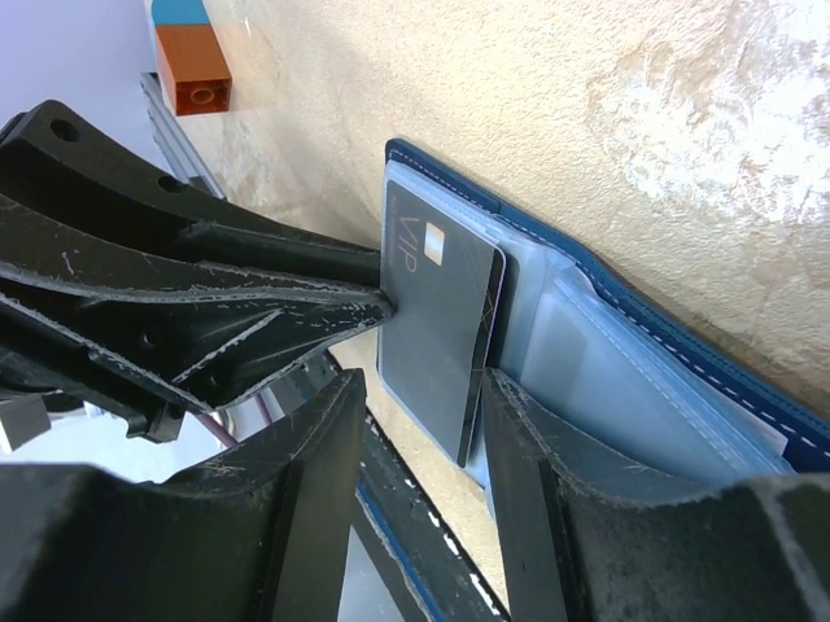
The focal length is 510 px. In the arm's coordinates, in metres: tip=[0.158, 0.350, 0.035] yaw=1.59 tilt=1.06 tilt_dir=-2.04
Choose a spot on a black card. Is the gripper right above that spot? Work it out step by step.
Black card: pixel (442, 272)
Where the gripper would land: (459, 366)
Gap right in the picture ≈ -0.007 m
Gap up in the picture ≈ 0.029 m
Picture right, in the arm's axes = (cos(yaw), sin(yaw)) = (cos(1.59), sin(1.59)) = (-0.019, 1.000)
Picture up, in the arm's axes = (-sin(yaw), cos(yaw)) = (-1.000, -0.019)
Move = gap right × picture right + gap up × picture up = -0.007 × (-0.019, 1.000) + 0.029 × (-1.000, -0.019) = (-0.029, -0.008) m
Target = tip + move = (0.158, 0.350) + (-0.029, -0.008) = (0.129, 0.342) m
Length of the move = √((-0.029)² + (-0.008)²) = 0.030 m
Lined up (within 0.02 m)? 0.030 ≥ 0.02, so no
